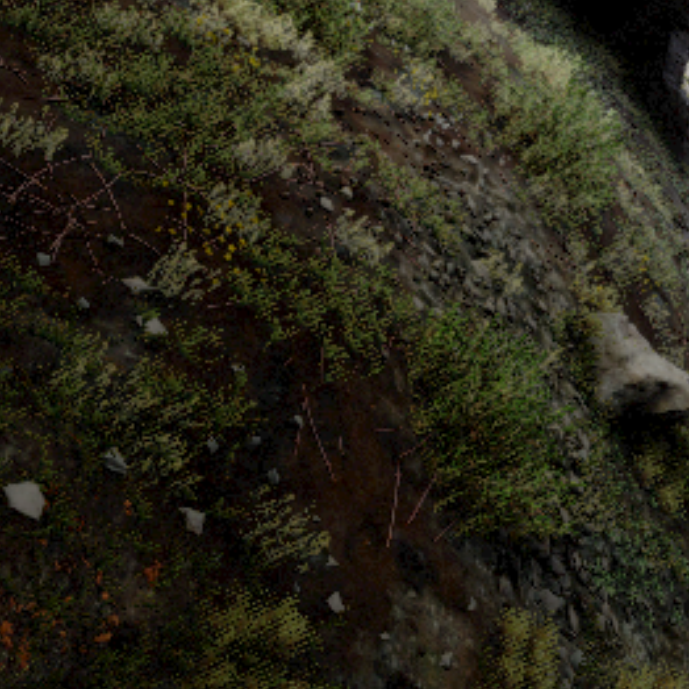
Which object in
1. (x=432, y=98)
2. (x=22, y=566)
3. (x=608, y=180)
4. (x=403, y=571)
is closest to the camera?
(x=22, y=566)

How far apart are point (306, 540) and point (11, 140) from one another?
264cm

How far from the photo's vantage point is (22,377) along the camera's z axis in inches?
155

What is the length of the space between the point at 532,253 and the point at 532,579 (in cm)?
344

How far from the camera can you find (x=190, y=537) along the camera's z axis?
423 cm

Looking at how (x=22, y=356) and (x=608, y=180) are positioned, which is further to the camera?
(x=608, y=180)

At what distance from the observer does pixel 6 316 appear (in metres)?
4.11

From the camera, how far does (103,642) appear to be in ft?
12.4

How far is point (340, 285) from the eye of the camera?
18.7 feet

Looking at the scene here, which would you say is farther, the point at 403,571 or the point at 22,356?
the point at 403,571

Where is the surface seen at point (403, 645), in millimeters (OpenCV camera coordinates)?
(376, 1578, 4945)

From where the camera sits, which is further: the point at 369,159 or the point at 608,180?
the point at 608,180

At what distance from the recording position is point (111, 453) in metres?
3.98

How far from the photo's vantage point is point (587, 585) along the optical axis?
22.3 feet

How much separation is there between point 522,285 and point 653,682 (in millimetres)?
3560

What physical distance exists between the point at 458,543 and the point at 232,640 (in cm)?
198

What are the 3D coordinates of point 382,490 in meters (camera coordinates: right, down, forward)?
(0.27, 0.82, 5.23)

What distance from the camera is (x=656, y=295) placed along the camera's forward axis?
10401mm

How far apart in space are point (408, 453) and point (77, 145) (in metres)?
2.70

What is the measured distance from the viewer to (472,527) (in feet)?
17.9

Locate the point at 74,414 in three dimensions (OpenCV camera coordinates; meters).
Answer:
(-1.07, 0.24, 3.89)

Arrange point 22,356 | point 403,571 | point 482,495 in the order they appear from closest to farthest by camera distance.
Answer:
point 22,356, point 403,571, point 482,495

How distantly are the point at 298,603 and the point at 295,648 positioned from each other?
11.7 inches
